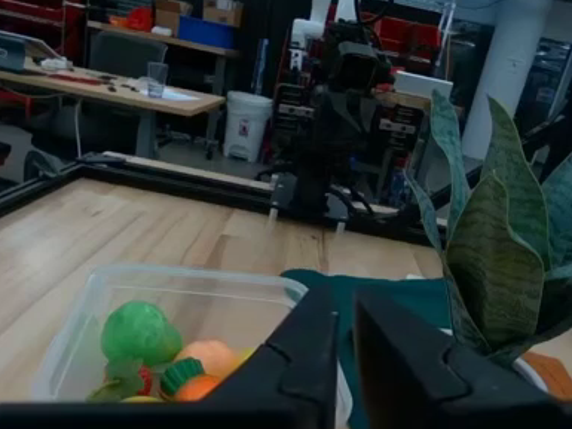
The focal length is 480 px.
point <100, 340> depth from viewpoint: 36.2 centimeters.
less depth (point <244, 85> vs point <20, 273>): Point <20, 273>.
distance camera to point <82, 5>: 443.7 centimeters.
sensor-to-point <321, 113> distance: 56.8 centimeters.
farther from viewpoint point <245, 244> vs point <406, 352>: Point <245, 244>.
